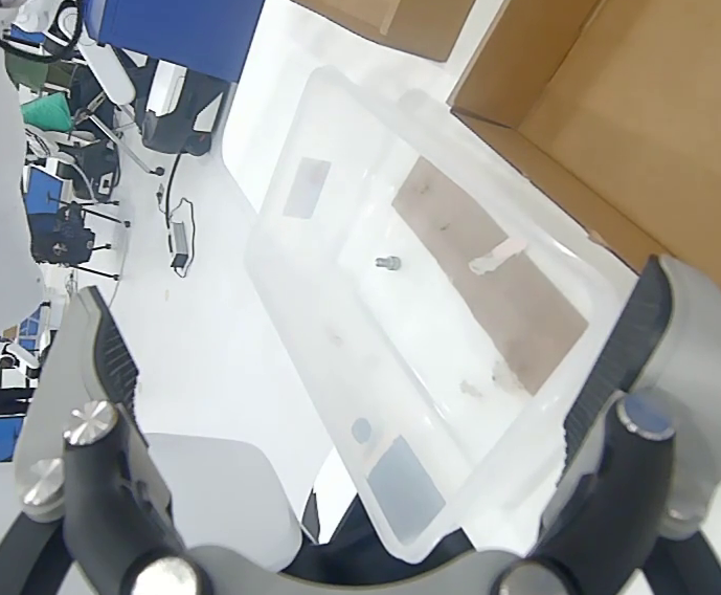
Input: Which of the two, point (478,352) or point (650,94), is further from the camera?
Output: Point (478,352), I'd say.
Input: Quick one: depth of point (573,9)? In mm, please.
Output: Close to 291mm.
Input: Along the viewing direction, how far away is point (472,87)? In mm, please.
Output: Roughly 305mm.
Input: Tell me the distance from the camera to point (181,391). In mm, please.
Output: Approximately 2723mm.
Input: Give the range difference of point (222,242) relative to point (311,273). In mm, please.
Output: Around 1957mm, I think.
Input: Checking: how far is point (472,87) from point (573,9)? In mm, please.
Output: It comes to 74mm.
Input: What's the distance between point (181,391) and point (478,352)? In mm, please.
Output: Somewhere around 2615mm.
